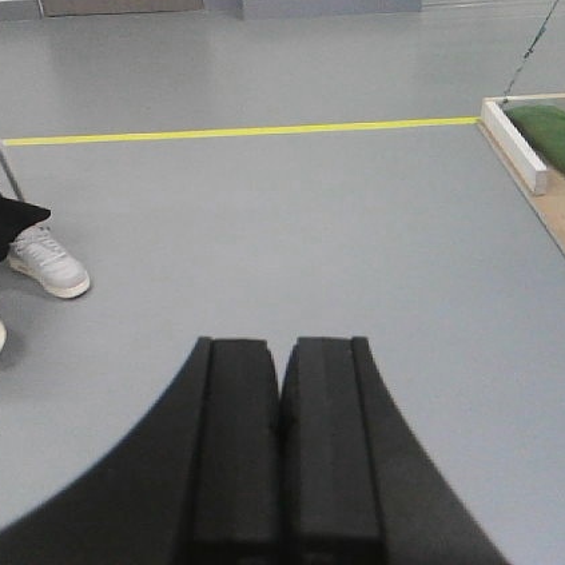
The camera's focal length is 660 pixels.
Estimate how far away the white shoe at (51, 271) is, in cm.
163.8
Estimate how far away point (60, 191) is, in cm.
203.6
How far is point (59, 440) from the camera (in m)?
1.224
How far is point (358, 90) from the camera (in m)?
2.609
